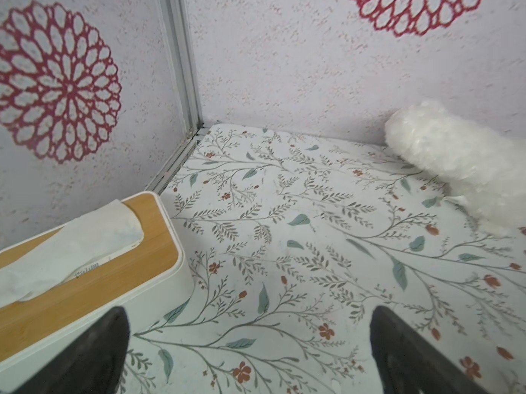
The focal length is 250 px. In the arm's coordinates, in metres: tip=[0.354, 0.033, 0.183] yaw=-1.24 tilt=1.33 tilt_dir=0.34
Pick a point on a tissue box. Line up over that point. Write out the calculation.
Tissue box: pixel (19, 334)
Where the gripper would land: below the picture
Offset right in the picture ~ -0.190 m
Offset up in the picture ~ 0.036 m
Picture right, in the arm's axes = (cos(yaw), sin(yaw)) = (cos(-1.24), sin(-1.24)) = (0.325, -0.946)
Picture up, in the arm's axes = (-sin(yaw), cos(yaw)) = (0.946, 0.325)
Move = offset right * picture right + offset up * picture up = -0.190 * (0.325, -0.946) + 0.036 * (0.946, 0.325) = (-0.028, 0.191) m
New position = tip + move = (0.354, 0.033) + (-0.028, 0.191) = (0.326, 0.224) m
Distance to move = sqrt((-0.028)**2 + 0.191**2) = 0.193 m
Lined up before the move (within 0.02 m)? 0.193 >= 0.02, so no
